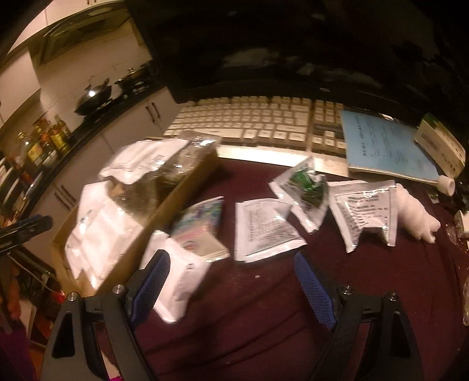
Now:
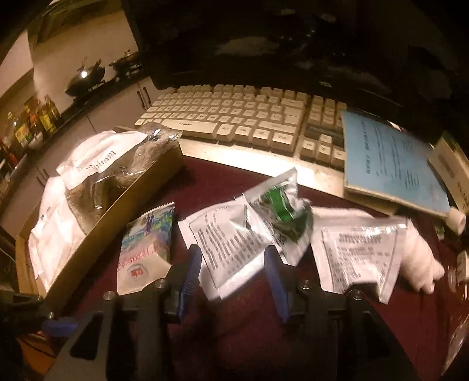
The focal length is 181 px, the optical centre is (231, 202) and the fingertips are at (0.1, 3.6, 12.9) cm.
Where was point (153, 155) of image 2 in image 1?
[199, 156]
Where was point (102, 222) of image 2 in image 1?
[159, 211]
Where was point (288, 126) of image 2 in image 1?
[299, 127]
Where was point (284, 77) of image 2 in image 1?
[290, 86]
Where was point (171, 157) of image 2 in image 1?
[212, 158]
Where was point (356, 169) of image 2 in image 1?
[355, 153]
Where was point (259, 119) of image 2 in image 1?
[276, 123]
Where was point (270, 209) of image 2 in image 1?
[296, 187]
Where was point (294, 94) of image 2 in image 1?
[300, 101]
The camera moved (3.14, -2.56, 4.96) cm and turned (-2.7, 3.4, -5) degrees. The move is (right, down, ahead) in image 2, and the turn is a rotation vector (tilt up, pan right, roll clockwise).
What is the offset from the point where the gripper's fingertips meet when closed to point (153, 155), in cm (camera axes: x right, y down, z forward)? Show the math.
In image 1: (199, 156)
Lens distortion: too large to triangulate
Depth: about 17.0 cm
Right of the camera: about -8.0 cm
Down from the camera: about -4.8 cm
Offset = (right, down, depth) - fingertips = (-8.0, -4.8, 17.0) - (0.1, 3.6, 12.9) = (-8.1, -8.4, 4.1) cm
Is that point where the fingertips would close? no
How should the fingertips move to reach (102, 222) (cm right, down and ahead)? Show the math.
In image 1: (159, 211)
Lens distortion: too large to triangulate
Depth: about 14.0 cm
Right of the camera: about -12.3 cm
Down from the camera: about 1.9 cm
Offset = (right, down, depth) - fingertips = (-12.3, 1.9, 14.0) - (0.1, 3.6, 12.9) = (-12.4, -1.7, 1.1) cm
Is that point where the fingertips would close? no
